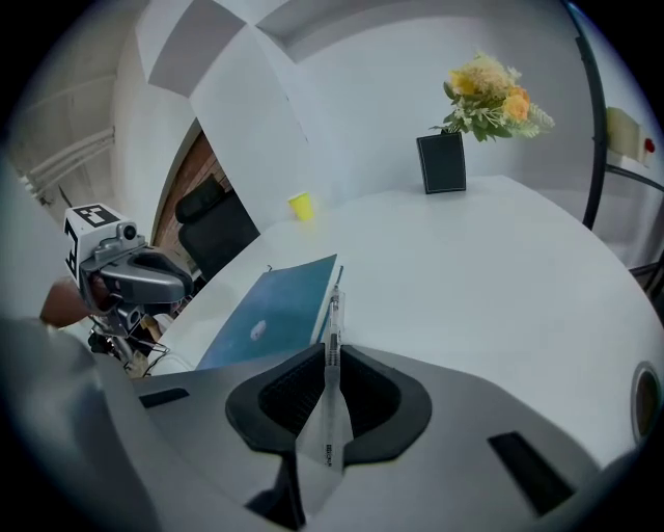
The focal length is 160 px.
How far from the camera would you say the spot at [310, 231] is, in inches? 14.4 in
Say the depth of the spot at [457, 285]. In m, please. 0.118 m
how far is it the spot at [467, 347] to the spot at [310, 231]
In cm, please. 35.0 cm
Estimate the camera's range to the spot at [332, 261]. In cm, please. 19.6 cm
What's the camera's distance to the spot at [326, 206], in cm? 49.7 cm
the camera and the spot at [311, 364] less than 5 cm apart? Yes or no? no
